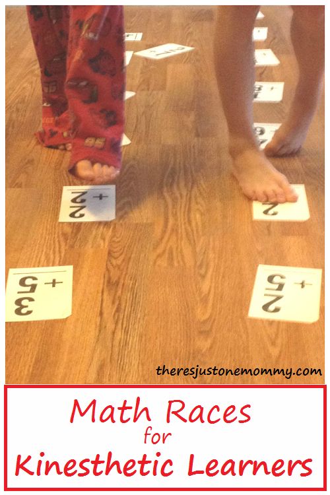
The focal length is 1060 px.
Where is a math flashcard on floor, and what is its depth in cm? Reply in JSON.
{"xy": [286, 294], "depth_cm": 202.2}
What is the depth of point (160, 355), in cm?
191.4
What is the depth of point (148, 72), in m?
3.009
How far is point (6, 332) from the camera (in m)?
1.976
